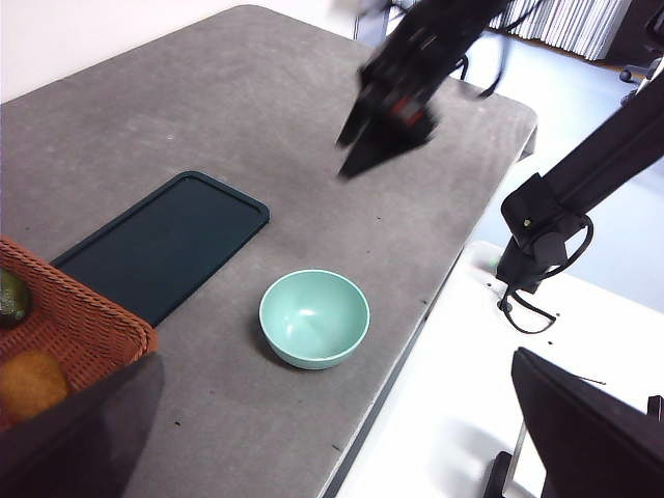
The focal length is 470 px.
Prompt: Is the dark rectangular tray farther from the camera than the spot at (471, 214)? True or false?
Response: false

